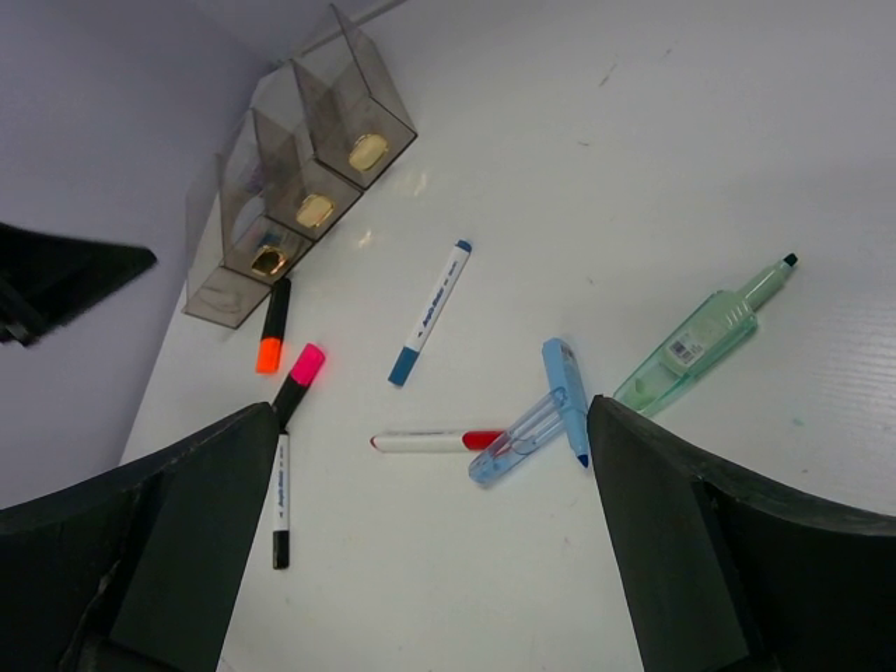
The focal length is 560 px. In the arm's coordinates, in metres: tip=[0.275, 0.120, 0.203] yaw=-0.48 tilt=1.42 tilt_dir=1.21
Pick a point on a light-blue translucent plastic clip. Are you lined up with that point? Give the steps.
Light-blue translucent plastic clip: at (562, 409)
Where the gripper would land if lowered straight down: (679, 513)
Error right in the picture ≈ -0.046 m
Error up in the picture ≈ 0.060 m
Picture right, in the arm's axes = (cos(yaw), sin(yaw)) = (cos(-0.48), sin(-0.48)) = (0.887, -0.462)
Picture up, in the arm's axes = (-sin(yaw), cos(yaw)) = (0.462, 0.887)
Move = error right × picture right + error up × picture up = -0.046 × (0.887, -0.462) + 0.060 × (0.462, 0.887) = (-0.013, 0.074) m
Target = tip + move = (0.275, 0.120) + (-0.013, 0.074) = (0.262, 0.194) m
Length of the move = √((-0.013)² + 0.074²) = 0.075 m
Lined up (within 0.02 m)? 0.075 ≥ 0.02, so no
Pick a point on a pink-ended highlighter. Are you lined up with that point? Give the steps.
Pink-ended highlighter: at (312, 357)
Where the gripper would land if lowered straight down: (679, 513)
Error right in the picture ≈ -0.288 m
Error up in the picture ≈ 0.175 m
Picture right, in the arm's axes = (cos(yaw), sin(yaw)) = (cos(-0.48), sin(-0.48)) = (0.887, -0.462)
Picture up, in the arm's axes = (-sin(yaw), cos(yaw)) = (0.462, 0.887)
Move = error right × picture right + error up × picture up = -0.288 × (0.887, -0.462) + 0.175 × (0.462, 0.887) = (-0.175, 0.288) m
Target = tip + move = (0.275, 0.120) + (-0.175, 0.288) = (0.100, 0.408) m
Length of the move = √((-0.175)² + 0.288²) = 0.337 m
Lined up (within 0.02 m)? 0.337 ≥ 0.02, so no
